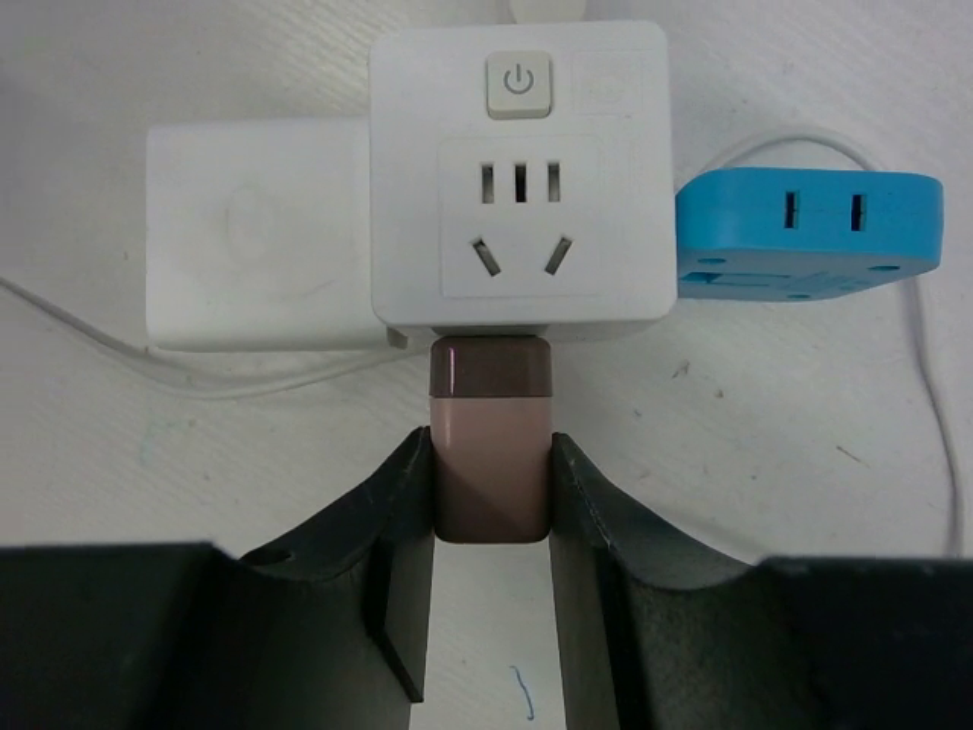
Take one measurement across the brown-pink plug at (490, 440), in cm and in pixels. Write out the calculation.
True size ≈ 2.5 cm
Edge pixels: (432, 440), (551, 440)
Apparent size = 551 - 432 = 119 px
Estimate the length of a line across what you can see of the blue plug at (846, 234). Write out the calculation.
True size ≈ 4.9 cm
Edge pixels: (677, 234), (941, 234)
Apparent size = 941 - 677 = 264 px
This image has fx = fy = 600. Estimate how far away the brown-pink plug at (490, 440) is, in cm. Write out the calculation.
Distance from the camera = focal length * true size / apparent size = 600 * 2.5 / 119 = 12.6 cm
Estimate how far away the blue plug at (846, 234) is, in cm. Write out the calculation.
Distance from the camera = focal length * true size / apparent size = 600 * 4.9 / 264 = 11.1 cm
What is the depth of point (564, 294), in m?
0.112
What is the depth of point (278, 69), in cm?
18.8
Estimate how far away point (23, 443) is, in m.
0.220
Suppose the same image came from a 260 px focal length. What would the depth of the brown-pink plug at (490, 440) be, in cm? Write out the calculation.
Distance from the camera = focal length * true size / apparent size = 260 * 2.5 / 119 = 5.5 cm
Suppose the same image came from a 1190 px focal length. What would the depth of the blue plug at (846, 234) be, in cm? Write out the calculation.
Distance from the camera = focal length * true size / apparent size = 1190 * 4.9 / 264 = 22.1 cm
